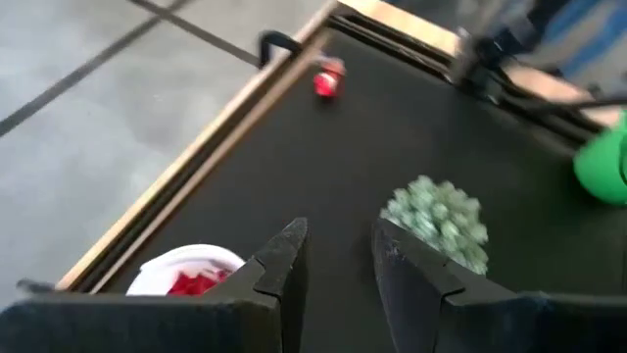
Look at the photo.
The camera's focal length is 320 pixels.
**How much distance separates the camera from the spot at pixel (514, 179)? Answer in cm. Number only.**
61.4

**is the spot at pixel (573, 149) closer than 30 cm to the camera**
nope

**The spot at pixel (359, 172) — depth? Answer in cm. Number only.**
58.3

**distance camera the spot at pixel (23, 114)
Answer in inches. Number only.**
60.3

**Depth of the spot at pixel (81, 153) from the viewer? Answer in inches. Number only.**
57.8

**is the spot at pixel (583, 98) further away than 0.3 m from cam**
yep

